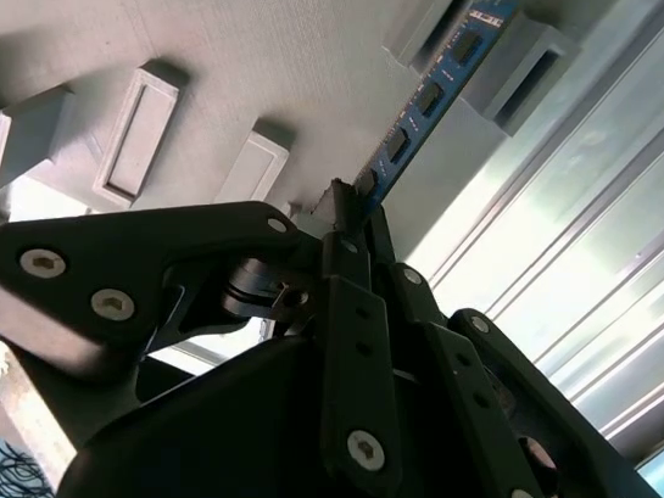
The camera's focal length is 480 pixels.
The estimated depth of the holder tray at (232, 34) from the camera is 7.0 in.
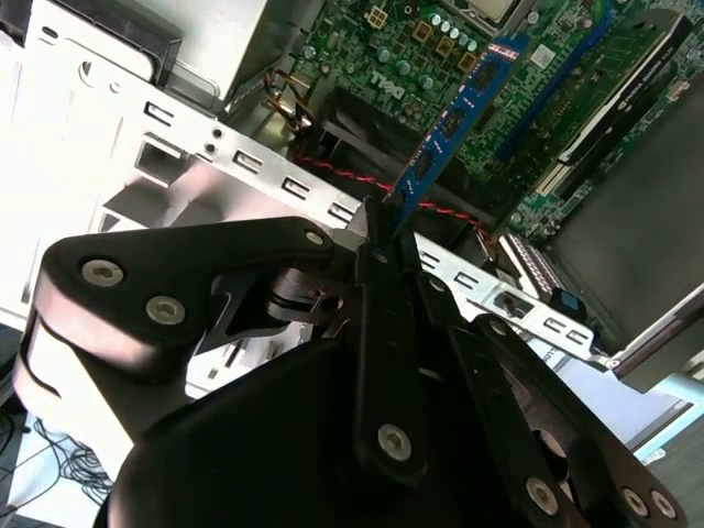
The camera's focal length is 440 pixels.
The estimated depth of the green motherboard at (413, 45) from the camera is 11.5 in.
